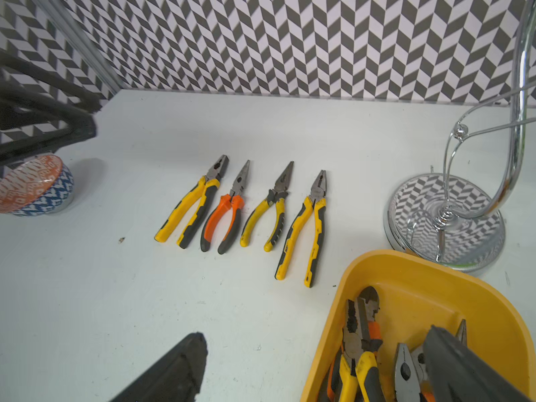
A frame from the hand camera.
Sideways distance, fingertips to the big yellow pliers at (314,201)?
Answer:
1.9 cm right.
Tell me if the chrome stand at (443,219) is further right than the fingers.
Answer:
Yes.
Quick check: fingertips to the chrome stand, along the approach axis, how far?
Answer:
19.0 cm.
what is distance of the big yellow pliers at (314,201) to the camera
Answer:
34.3 cm.
